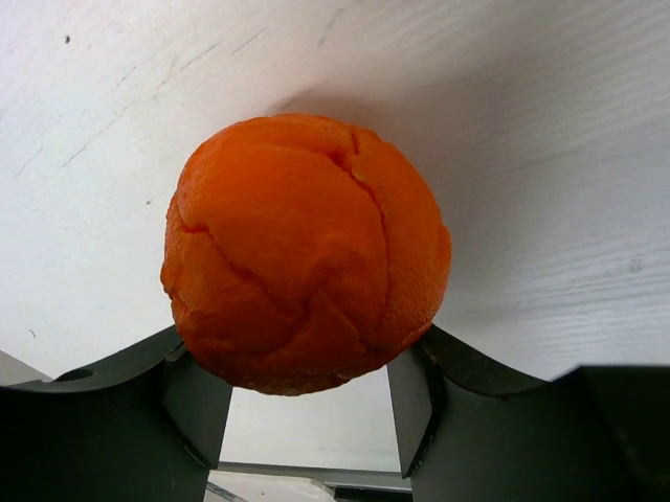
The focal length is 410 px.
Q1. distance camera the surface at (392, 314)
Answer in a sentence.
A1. From the lens, the surface at (392, 314) is about 0.081m away.

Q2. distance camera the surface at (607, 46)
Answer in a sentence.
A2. From the lens, the surface at (607, 46) is about 0.086m away.

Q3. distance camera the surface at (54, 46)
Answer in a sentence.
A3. From the lens, the surface at (54, 46) is about 0.117m away.

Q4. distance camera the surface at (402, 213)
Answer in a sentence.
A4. From the lens, the surface at (402, 213) is about 0.082m away.

